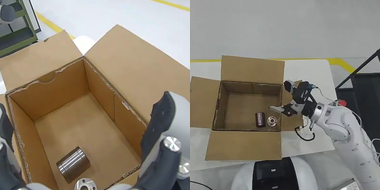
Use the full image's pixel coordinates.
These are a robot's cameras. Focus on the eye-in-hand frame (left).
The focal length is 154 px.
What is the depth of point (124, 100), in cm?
31.2
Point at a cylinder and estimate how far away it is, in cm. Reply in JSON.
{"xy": [73, 164], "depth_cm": 36.0}
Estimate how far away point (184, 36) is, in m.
1.55
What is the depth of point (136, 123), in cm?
30.2
